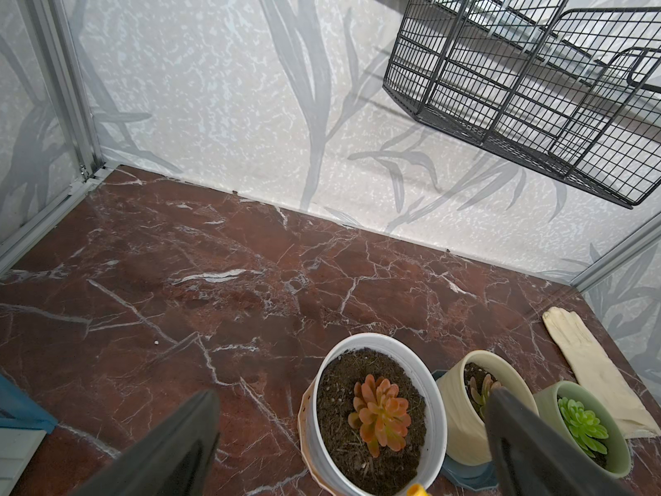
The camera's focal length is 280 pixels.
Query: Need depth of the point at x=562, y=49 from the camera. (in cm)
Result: It's 38.3 centimeters away.
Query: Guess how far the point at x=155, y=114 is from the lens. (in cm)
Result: Looks like 49.0 centimeters.
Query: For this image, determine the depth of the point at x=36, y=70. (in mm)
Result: The point at x=36, y=70 sits about 411 millimeters away.
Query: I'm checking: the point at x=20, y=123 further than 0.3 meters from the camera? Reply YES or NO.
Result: YES
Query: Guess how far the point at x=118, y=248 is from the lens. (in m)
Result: Its depth is about 0.412 meters.
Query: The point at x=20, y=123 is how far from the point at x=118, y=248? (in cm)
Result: I'd say 20.5 centimeters.
